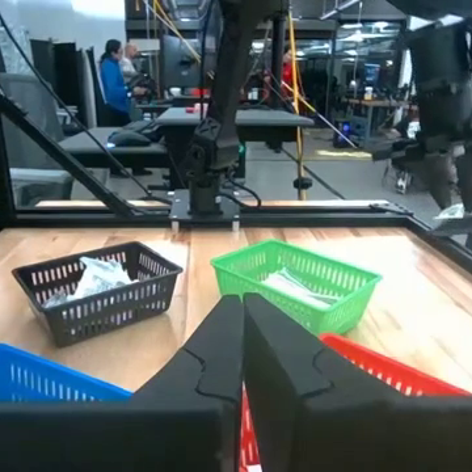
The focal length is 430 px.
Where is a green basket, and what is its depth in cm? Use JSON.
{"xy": [331, 277], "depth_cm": 48.5}
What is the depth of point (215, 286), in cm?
55.0
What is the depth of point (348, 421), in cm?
4.8
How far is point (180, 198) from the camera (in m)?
0.842
